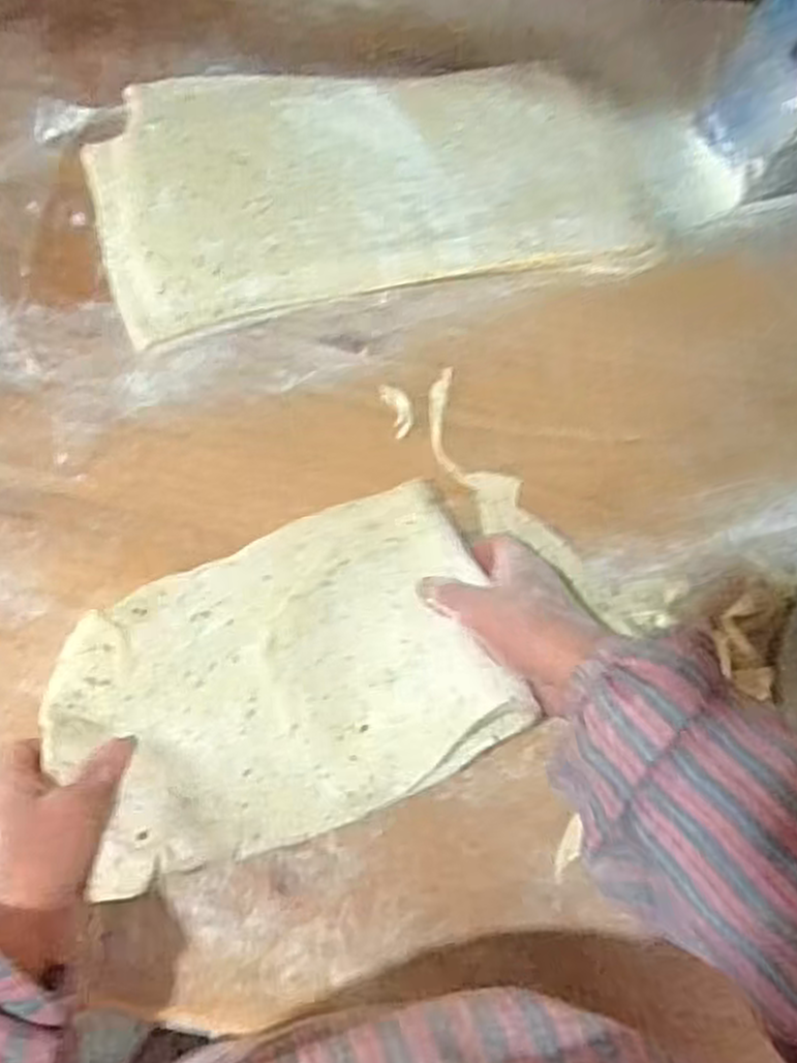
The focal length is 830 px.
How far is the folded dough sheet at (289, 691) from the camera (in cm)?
46.2
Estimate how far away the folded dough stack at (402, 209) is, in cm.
60.4
